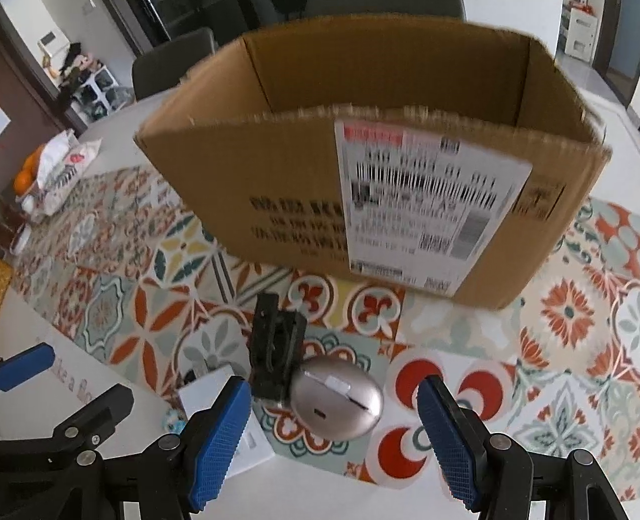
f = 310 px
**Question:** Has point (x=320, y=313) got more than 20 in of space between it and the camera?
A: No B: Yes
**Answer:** A: No

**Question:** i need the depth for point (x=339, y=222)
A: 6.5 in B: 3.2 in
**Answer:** A: 6.5 in

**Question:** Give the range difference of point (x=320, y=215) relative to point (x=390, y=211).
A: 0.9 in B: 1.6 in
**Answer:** A: 0.9 in

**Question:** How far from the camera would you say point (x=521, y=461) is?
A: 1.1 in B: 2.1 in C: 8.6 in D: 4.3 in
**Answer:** B: 2.1 in

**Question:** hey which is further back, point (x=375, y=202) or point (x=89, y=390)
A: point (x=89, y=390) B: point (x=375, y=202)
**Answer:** A: point (x=89, y=390)

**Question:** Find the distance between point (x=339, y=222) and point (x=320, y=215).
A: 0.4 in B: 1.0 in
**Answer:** A: 0.4 in

